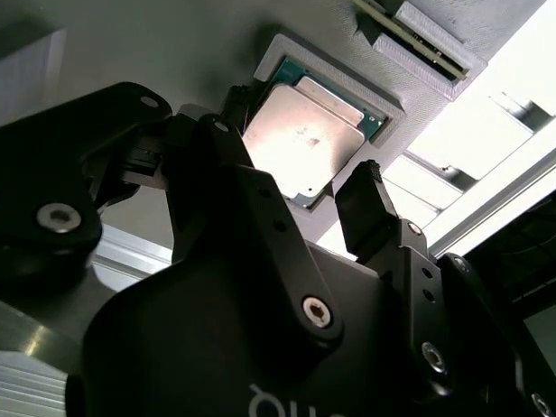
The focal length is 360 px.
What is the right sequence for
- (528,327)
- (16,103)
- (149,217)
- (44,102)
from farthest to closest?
(528,327) → (149,217) → (44,102) → (16,103)

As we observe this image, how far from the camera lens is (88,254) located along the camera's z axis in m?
0.065

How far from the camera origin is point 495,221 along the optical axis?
0.192 m

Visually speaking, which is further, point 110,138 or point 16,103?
point 16,103

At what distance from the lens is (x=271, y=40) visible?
0.131 m

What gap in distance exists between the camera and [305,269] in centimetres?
7.6

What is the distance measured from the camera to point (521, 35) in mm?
135

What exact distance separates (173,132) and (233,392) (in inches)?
3.18

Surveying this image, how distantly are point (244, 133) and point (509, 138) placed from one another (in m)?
0.121

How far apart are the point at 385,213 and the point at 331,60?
5.9 cm

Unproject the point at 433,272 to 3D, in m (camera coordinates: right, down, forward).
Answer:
(0.046, 0.019, 0.105)

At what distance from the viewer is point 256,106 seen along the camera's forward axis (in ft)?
0.446

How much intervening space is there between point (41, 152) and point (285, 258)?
5.6 centimetres

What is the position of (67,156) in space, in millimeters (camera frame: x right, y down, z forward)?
(-45, -11, 76)

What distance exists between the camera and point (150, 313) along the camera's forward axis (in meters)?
0.062

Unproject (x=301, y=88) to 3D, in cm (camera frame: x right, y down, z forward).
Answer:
(0.8, -4.3, 13.0)

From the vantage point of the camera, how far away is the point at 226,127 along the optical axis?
117 millimetres

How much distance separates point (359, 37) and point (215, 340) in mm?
115

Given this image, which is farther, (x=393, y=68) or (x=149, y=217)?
(x=149, y=217)

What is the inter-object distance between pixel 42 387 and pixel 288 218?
1.305ft

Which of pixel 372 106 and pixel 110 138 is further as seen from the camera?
pixel 372 106

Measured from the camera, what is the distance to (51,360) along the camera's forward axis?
6.2 cm

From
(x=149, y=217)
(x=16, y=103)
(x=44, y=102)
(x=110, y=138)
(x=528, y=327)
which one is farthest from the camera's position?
(x=528, y=327)
